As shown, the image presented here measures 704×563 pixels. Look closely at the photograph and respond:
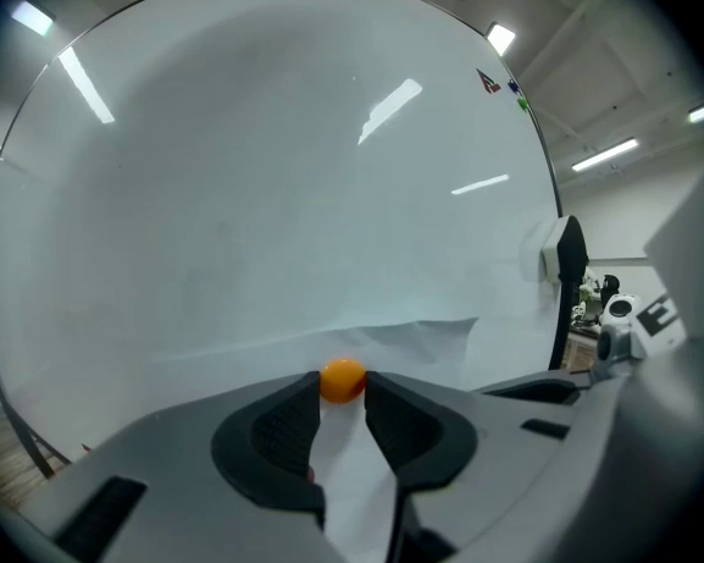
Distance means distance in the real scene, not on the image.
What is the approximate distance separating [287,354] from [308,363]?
0.019 m

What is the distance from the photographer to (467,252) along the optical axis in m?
0.137

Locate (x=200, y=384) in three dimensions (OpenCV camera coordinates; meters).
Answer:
(-0.099, 0.068, 0.091)

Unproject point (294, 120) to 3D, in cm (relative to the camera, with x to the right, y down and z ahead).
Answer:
(-3.6, -10.6, 9.4)

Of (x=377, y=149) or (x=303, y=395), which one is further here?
(x=377, y=149)

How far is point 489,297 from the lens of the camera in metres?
0.148

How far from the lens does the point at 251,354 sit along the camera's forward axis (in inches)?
3.71

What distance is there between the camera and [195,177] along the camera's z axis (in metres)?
0.081

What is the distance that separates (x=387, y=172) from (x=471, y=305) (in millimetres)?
124

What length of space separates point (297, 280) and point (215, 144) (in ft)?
0.335

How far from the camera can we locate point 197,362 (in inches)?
3.43

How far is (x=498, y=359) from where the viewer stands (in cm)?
15.7

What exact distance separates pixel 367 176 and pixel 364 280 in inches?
2.66

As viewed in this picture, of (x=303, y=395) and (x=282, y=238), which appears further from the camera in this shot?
(x=282, y=238)

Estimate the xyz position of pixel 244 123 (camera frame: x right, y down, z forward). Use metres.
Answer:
(-0.068, -0.102, 0.086)

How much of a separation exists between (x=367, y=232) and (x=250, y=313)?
0.085 m

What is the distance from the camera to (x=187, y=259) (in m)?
0.083

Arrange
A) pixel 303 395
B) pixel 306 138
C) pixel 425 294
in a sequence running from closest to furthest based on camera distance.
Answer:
pixel 303 395 < pixel 306 138 < pixel 425 294

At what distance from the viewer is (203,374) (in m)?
0.088

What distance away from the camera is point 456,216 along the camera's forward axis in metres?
0.132

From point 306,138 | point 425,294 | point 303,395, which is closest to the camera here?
point 303,395

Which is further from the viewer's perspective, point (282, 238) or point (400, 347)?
point (400, 347)

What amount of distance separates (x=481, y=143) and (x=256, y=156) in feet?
0.683
